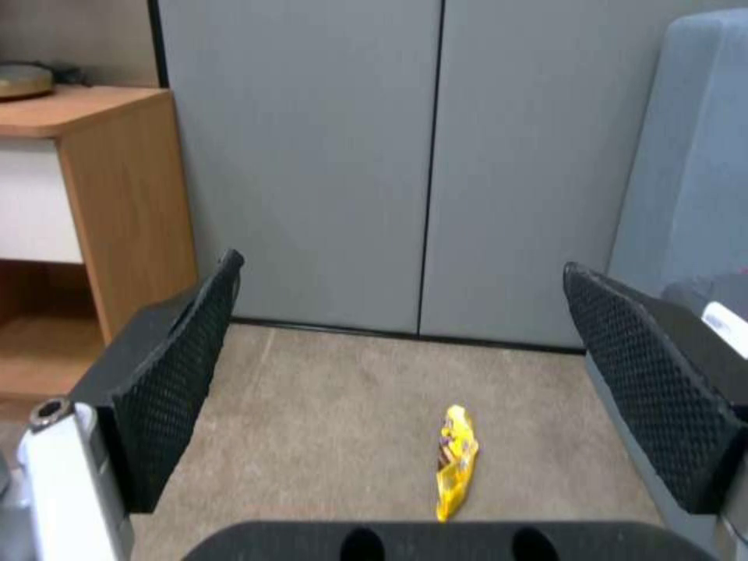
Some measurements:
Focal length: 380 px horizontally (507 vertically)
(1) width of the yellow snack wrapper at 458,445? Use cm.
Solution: 6.1 cm.
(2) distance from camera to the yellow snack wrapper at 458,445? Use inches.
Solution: 26.9 in.
